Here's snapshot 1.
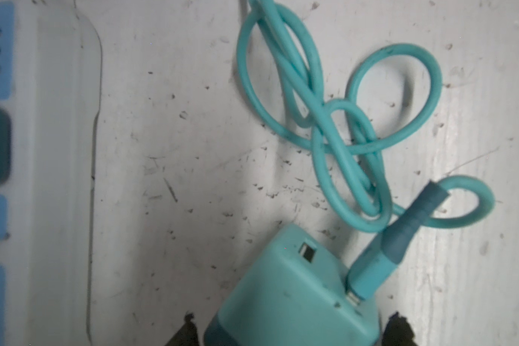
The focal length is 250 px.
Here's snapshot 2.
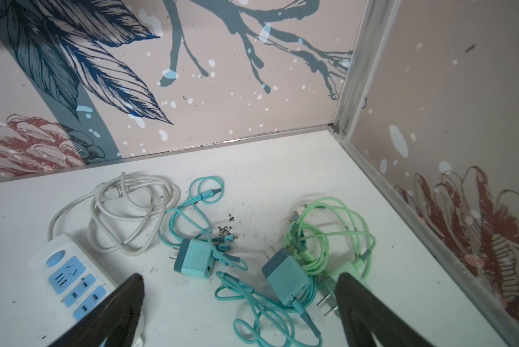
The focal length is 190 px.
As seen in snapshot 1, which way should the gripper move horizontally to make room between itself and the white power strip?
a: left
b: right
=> b
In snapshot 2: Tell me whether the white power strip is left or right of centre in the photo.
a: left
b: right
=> a
